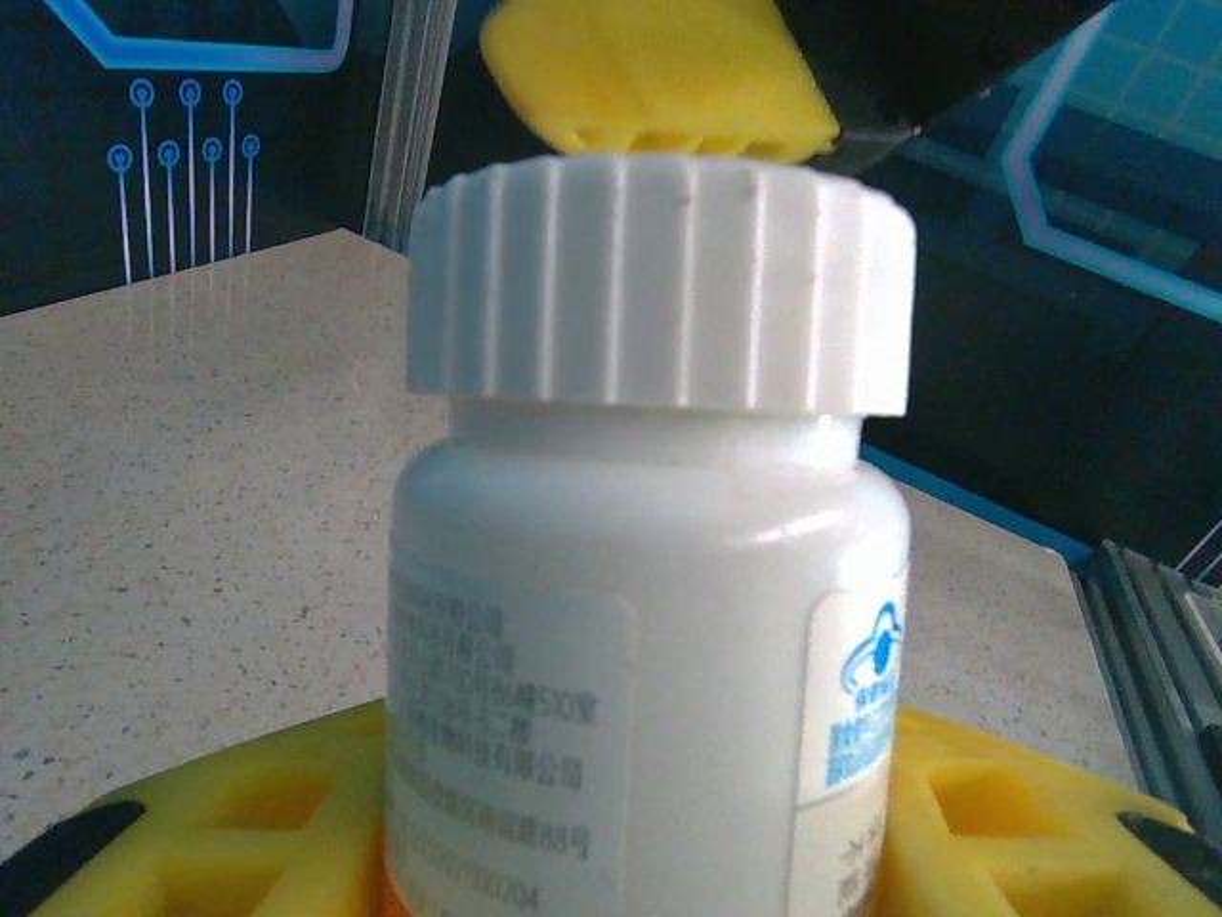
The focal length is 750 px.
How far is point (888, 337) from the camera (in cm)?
5.3
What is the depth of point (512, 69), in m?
0.108
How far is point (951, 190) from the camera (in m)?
0.582
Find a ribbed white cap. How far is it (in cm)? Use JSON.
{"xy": [659, 283], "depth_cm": 4.4}
